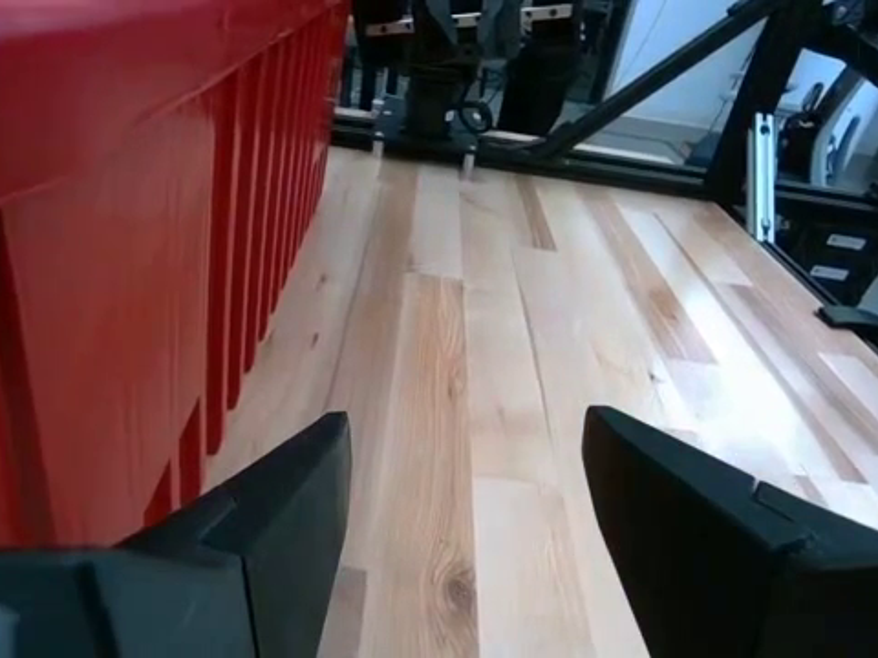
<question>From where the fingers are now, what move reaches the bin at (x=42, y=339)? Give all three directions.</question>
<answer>left: 6.7 cm, up: 2.4 cm and back: 1.4 cm</answer>
